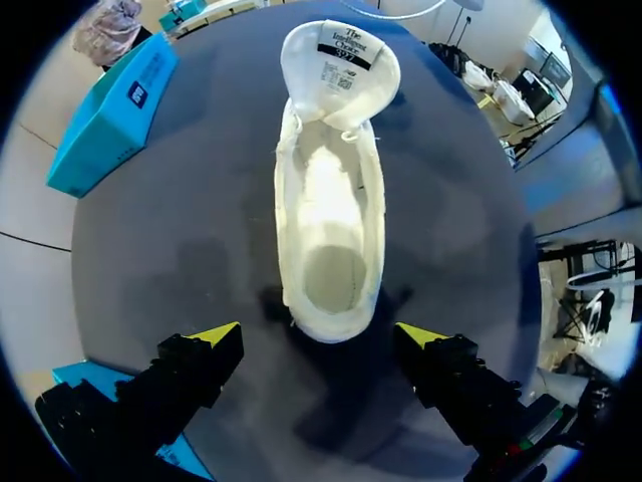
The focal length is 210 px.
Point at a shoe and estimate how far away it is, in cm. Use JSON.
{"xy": [331, 201], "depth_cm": 21.4}
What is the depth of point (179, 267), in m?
0.229
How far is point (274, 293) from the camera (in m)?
0.221
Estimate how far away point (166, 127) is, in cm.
26.9
